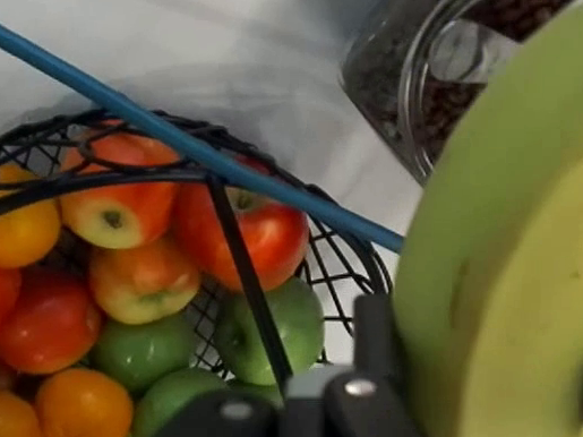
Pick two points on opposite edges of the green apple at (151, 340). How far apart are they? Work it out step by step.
Actual span: about 5.9 cm
Edge pixels: (101, 370), (186, 320)
Span in the image = sqrt((186 - 101)^2 + (370 - 320)^2) = 99 px
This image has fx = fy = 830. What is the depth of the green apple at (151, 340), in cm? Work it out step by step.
Distance = focal length * actual span / span in the image = 830 * 5.9 / 99 = 49.5 cm
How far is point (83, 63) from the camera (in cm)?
43.5
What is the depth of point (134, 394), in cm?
50.7
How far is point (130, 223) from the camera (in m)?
0.424
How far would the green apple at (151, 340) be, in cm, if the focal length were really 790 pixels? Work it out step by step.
Distance = focal length * actual span / span in the image = 790 * 5.9 / 99 = 47.1 cm
